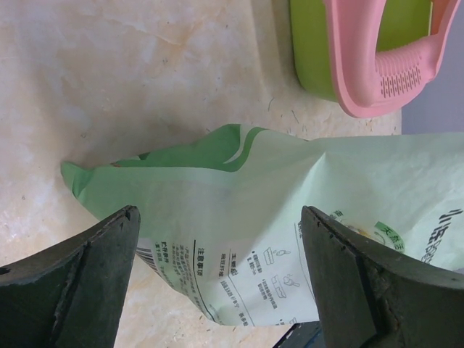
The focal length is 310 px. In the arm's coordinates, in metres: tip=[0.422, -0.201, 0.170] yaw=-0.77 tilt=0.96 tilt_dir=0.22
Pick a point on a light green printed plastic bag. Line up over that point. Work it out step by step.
Light green printed plastic bag: pixel (423, 190)
Going straight down, the gripper lands at: (136, 188)
Error right in the image ≈ 0.090 m
Error up in the image ≈ 0.011 m
Image right, in the arm's axes = (cos(yaw), sin(yaw)) = (cos(-0.77), sin(-0.77)) = (0.718, -0.696)
Image up, in the arm's axes = (-sin(yaw), cos(yaw)) = (0.696, 0.718)
Move = error right × image right + error up × image up = 0.090 × (0.718, -0.696) + 0.011 × (0.696, 0.718) = (0.072, -0.055) m
Goal = tip + move = (0.422, -0.201) + (0.072, -0.055) = (0.494, -0.256) m
Distance to move = √(0.072² + (-0.055)²) = 0.091 m
Lined up before the move (within 0.02 m)? 0.091 ≥ 0.02, so no
